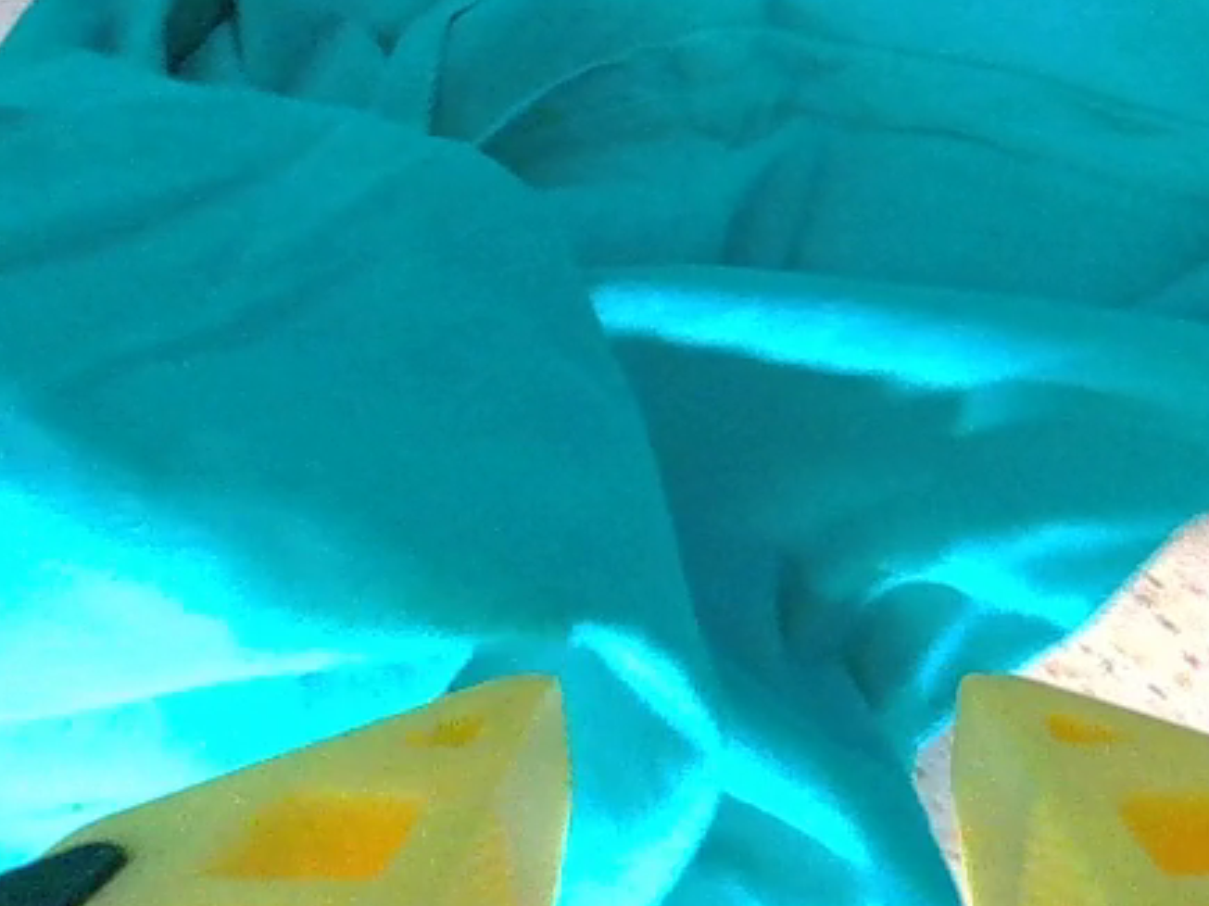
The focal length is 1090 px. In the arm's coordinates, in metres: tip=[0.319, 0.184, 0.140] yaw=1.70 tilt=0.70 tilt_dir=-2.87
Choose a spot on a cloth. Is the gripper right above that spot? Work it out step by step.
Cloth: at (623, 209)
Where the gripper would land: (829, 650)
Offset right in the picture: about -0.037 m
Offset up in the picture: about 0.082 m
Picture right, in the arm's axes = (cos(yaw), sin(yaw)) = (cos(1.70), sin(1.70)) = (-0.129, 0.992)
Picture up, in the arm's axes = (-sin(yaw), cos(yaw)) = (-0.992, -0.129)
Move = offset right * picture right + offset up * picture up = -0.037 * (-0.129, 0.992) + 0.082 * (-0.992, -0.129) = (-0.077, -0.047) m
New position = tip + move = (0.319, 0.184) + (-0.077, -0.047) = (0.242, 0.137) m
Distance to move = sqrt((-0.077)^2 + (-0.047)^2) = 0.090 m
Lined up (within 0.02 m)? 0.090 >= 0.02, so no
